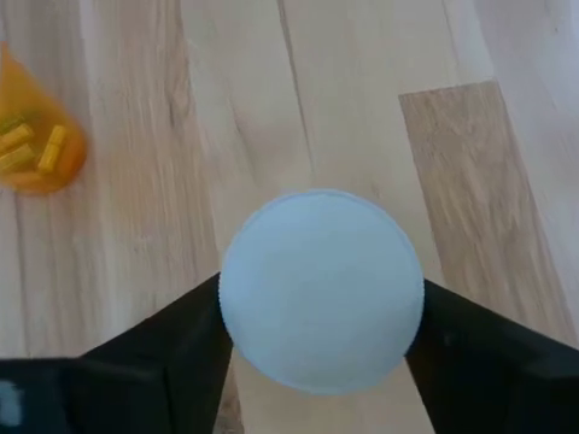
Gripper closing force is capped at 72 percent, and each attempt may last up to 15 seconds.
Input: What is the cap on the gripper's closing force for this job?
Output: 72 percent
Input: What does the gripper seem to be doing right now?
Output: Gripping a round, pale object
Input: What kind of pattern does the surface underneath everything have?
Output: It has a wood-grain pattern of light planks, with some darker brown patches.
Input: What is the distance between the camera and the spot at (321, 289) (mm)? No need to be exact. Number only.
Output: 82
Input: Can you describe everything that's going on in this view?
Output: Two dark gripper fingers reach in from the bottom and close around a round, pale bluish-white object. At the left edge is a see-through orange item with yellow pieces inside. Both are seen from above against a light wooden surface.
